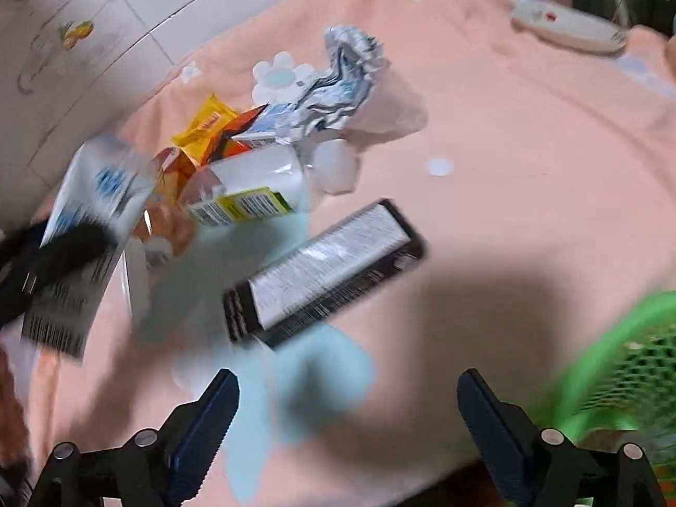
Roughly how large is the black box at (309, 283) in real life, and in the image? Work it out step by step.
Real size ≈ 12.6 cm
Opposite edges: (226, 332), (410, 224)
Size in pixels = sqrt((410 - 226)^2 + (332 - 224)^2) = 213 px
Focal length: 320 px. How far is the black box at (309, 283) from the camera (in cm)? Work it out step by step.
Distance from the camera = focal length * real size / size in pixels = 320 * 12.6 / 213 = 18.9 cm
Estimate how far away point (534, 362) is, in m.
0.13
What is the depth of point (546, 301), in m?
0.14
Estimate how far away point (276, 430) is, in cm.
16.5
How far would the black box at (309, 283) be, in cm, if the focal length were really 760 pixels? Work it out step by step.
Distance from the camera = focal length * real size / size in pixels = 760 * 12.6 / 213 = 45.0 cm
